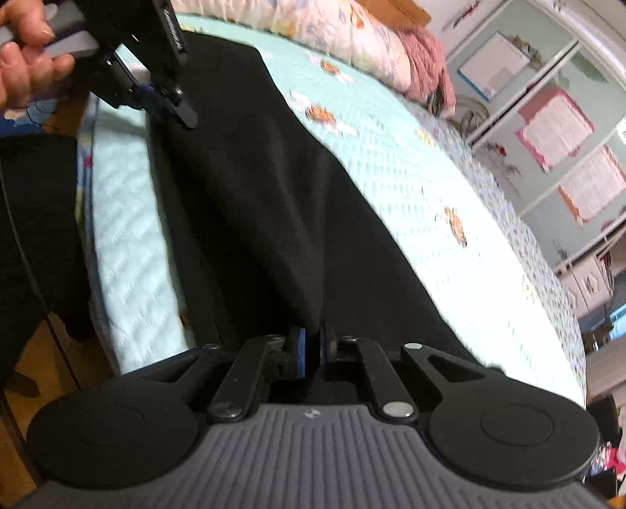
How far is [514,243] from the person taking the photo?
2.701 ft

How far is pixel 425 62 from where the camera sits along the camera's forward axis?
1083 mm

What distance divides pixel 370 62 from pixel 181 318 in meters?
1.110

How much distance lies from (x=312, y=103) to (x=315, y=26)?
45.7cm

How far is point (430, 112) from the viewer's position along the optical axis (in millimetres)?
1334

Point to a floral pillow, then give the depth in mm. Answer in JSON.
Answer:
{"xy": [333, 35], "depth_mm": 730}

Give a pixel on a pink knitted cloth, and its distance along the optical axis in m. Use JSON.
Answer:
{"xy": [426, 63], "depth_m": 1.084}

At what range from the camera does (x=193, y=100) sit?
0.244 metres

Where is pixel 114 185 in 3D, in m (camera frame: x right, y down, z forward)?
(-0.153, -0.055, 0.179)

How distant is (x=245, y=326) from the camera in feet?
0.516

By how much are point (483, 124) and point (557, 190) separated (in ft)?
2.725

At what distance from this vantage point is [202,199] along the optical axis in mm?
188

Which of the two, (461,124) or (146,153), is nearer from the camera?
(146,153)

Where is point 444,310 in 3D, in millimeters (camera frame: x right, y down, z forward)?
(158, 66, 334)

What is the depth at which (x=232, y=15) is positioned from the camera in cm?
53.3

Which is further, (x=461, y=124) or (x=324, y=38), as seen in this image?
(x=461, y=124)

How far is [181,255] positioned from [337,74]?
77.1 centimetres

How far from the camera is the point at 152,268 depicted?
0.548 feet

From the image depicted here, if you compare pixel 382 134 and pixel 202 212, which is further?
pixel 382 134
